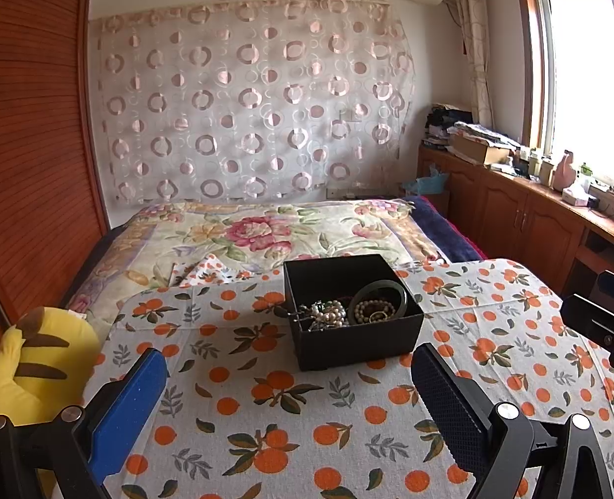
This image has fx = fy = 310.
the orange-print cloth at (291, 446) camera range (feet) = 0.7
far object the floral quilt at (271, 233) vs the black open box at (360, 344) = floral quilt
the cluttered wooden counter at (538, 204) camera depth (feet) = 3.9
distance camera to point (425, 173) (feet) = 7.2
